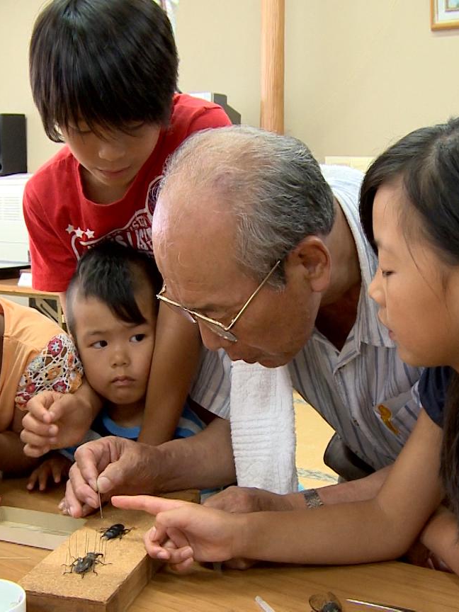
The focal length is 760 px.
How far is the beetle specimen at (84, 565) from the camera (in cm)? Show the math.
Edge pixels: (64, 571), (103, 559)
Actual span ≈ 4.8 cm
Apparent span = √((103 - 64)² + (571 - 559)²) = 41 px
Distance from the camera = focal length · actual span / apparent span = 760 · 4.8 / 41 = 89.0 cm
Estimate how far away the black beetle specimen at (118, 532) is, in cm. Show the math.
Edge pixels: (101, 533), (131, 529)
Actual span ≈ 4.0 cm
Apparent span = √((131 - 101)² + (533 - 529)²) = 30 px
Distance from the camera = focal length · actual span / apparent span = 760 · 4.0 / 30 = 101.3 cm
